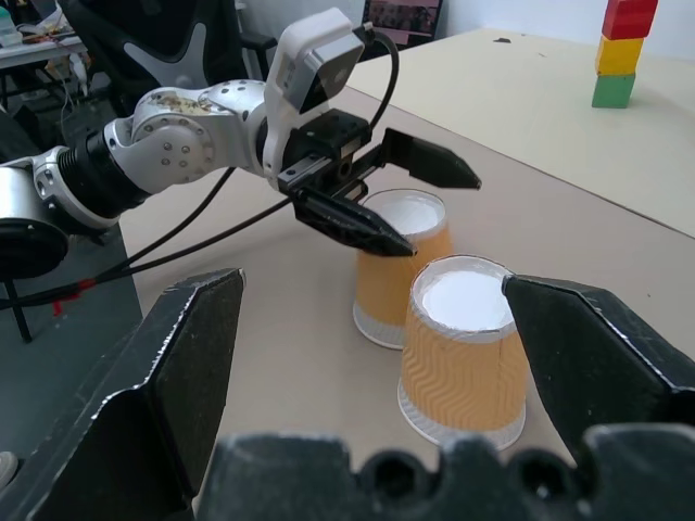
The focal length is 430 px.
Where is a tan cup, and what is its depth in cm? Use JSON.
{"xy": [414, 212], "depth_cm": 25.4}
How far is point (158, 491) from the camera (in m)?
0.063
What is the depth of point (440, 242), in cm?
25.0
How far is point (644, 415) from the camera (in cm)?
6.0
